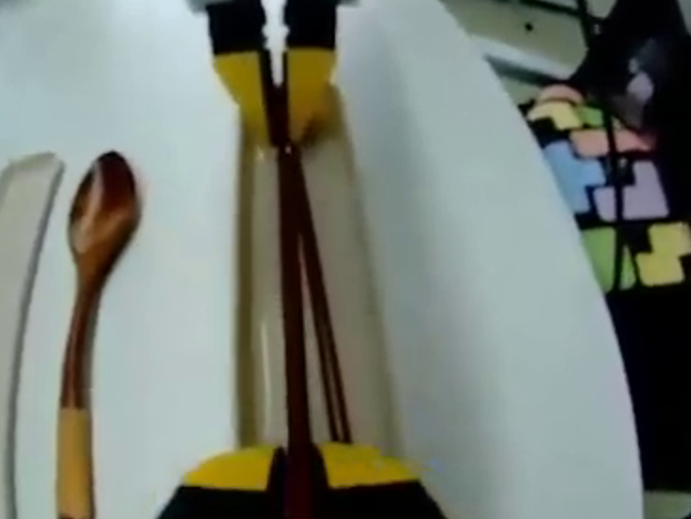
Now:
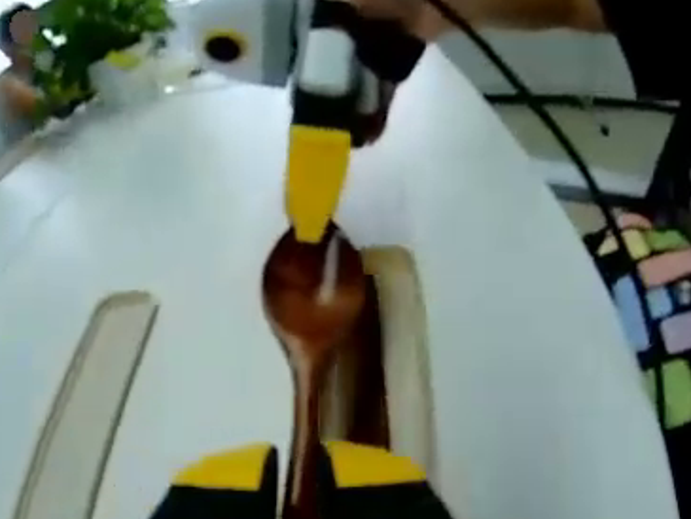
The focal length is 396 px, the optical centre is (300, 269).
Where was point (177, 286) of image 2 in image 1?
[81, 151]
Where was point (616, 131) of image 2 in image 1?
[539, 27]
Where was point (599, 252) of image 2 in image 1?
[530, 119]
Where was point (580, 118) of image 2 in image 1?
[504, 12]
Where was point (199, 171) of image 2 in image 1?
[105, 32]
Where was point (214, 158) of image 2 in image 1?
[121, 18]
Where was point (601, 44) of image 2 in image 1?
out of view
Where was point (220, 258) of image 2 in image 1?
[128, 110]
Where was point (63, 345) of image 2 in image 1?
out of view
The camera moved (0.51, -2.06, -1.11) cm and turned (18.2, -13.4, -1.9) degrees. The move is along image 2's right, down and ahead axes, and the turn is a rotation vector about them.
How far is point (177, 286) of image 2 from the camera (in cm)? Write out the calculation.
In image 1: (81, 151)
Lens distortion: too large to triangulate
Estimated depth ≈ 27.6 cm
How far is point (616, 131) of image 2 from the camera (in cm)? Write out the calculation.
In image 1: (539, 27)
Lens distortion: too large to triangulate
Estimated depth ≈ 159.1 cm
